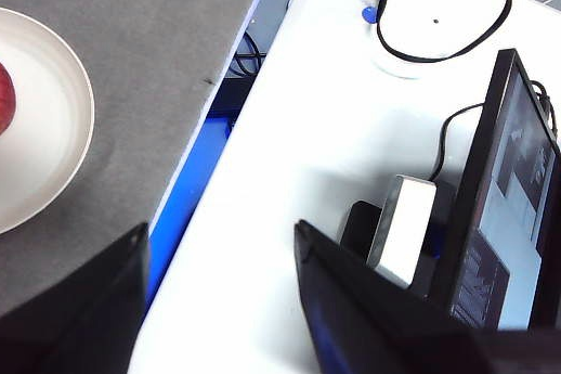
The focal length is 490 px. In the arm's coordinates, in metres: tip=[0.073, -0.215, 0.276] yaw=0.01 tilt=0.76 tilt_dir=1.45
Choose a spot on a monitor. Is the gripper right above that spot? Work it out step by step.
Monitor: pixel (497, 278)
Going straight down, the gripper lands at: (180, 308)
Error right in the image ~ 0.199 m
Error up in the image ~ 0.013 m
Image right, in the arm's axes = (cos(yaw), sin(yaw)) = (cos(0.01), sin(0.01)) = (1.000, 0.010)
Image up, in the arm's axes = (-sin(yaw), cos(yaw)) = (-0.010, 1.000)
Move = error right * image right + error up * image up = 0.199 * (1.000, 0.010) + 0.013 * (-0.010, 1.000) = (0.199, 0.015) m
New position = tip + move = (0.073, -0.215) + (0.199, 0.015) = (0.272, -0.200) m
Distance to move = sqrt(0.199**2 + 0.015**2) = 0.200 m
Lined up (within 0.02 m)? 0.200 >= 0.02, so no
